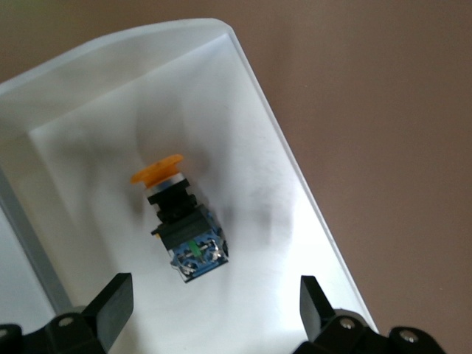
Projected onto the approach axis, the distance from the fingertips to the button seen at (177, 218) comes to 2.8cm.
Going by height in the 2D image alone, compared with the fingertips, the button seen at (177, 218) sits higher.
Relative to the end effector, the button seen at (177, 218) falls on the left.
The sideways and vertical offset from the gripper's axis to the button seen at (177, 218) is 2.9cm left and 3.0cm up.
